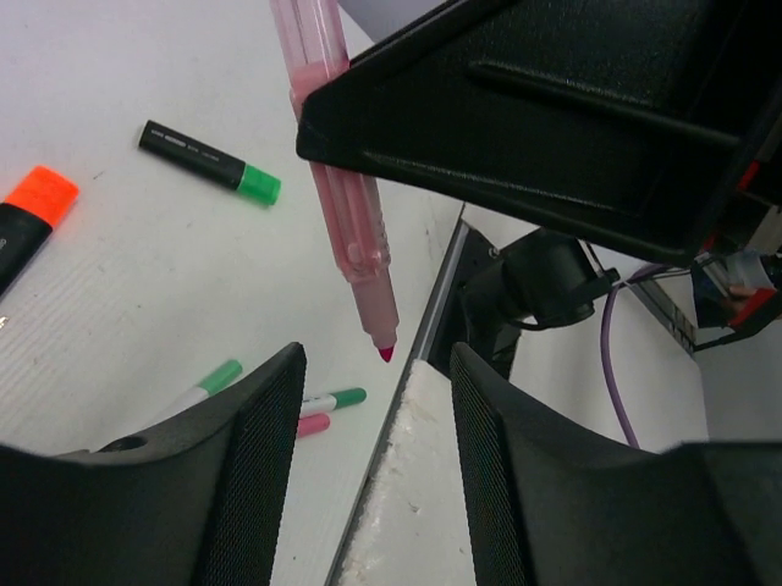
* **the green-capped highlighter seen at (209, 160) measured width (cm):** 2.3
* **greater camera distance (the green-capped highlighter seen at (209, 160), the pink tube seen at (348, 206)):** green-capped highlighter
